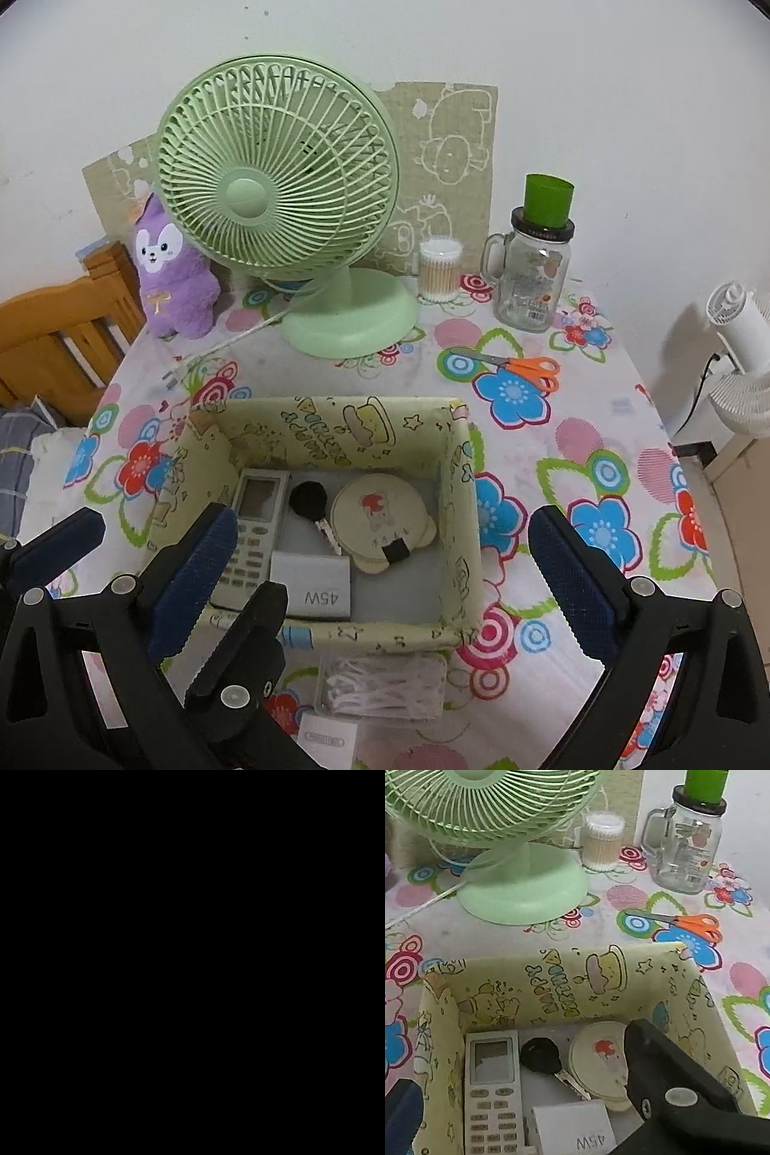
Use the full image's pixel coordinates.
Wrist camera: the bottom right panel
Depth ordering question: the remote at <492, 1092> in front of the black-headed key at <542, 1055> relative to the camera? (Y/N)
Y.
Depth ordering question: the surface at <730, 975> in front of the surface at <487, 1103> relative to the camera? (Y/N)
N.
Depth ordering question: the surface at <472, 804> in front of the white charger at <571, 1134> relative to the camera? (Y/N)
N.
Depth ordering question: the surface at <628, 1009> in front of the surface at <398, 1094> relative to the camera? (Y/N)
N.
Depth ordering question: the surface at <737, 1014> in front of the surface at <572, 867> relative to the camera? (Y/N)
Y.
